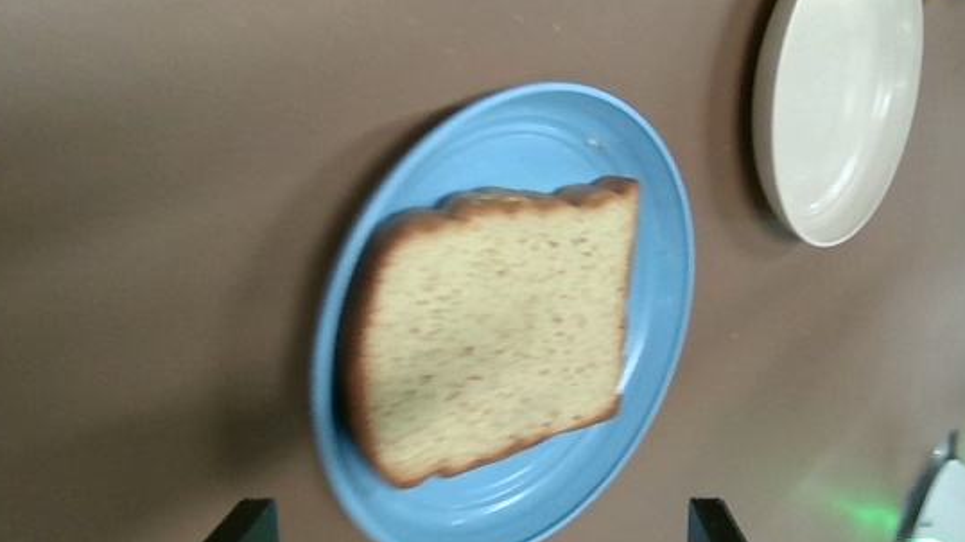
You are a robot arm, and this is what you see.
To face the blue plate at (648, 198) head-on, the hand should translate 65mm to the right and 72mm up.
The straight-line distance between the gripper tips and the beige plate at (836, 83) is 390mm.
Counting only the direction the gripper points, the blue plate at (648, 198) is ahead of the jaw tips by 164mm.
